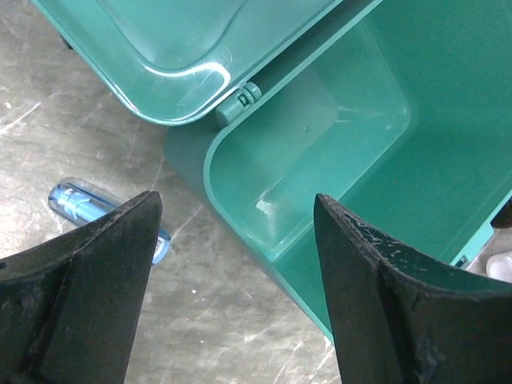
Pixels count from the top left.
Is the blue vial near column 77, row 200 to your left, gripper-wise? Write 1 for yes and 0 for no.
1
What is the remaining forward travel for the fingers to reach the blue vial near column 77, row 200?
5.0 centimeters
